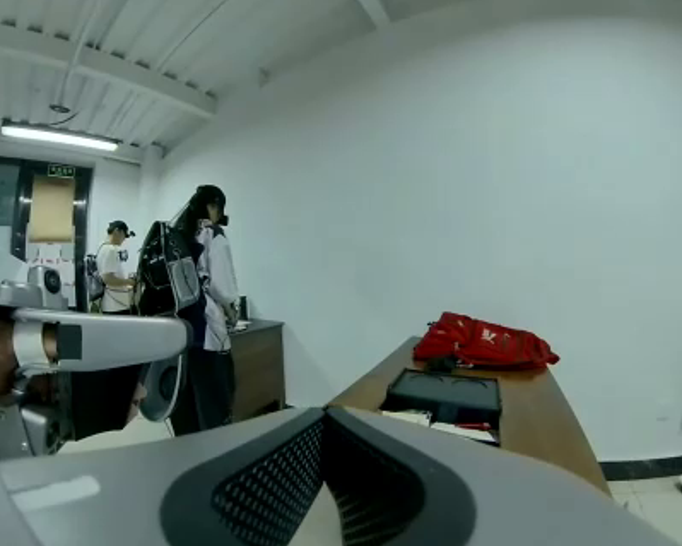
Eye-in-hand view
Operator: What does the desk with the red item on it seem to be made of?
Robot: Wood or wood laminate
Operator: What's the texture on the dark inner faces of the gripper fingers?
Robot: A perforated, mesh-like grid
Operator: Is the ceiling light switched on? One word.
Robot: Yes
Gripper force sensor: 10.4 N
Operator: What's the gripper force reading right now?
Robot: 10.4 N
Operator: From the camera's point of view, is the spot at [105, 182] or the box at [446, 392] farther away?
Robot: the spot at [105, 182]
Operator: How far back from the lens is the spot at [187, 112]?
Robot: 2.34 metres
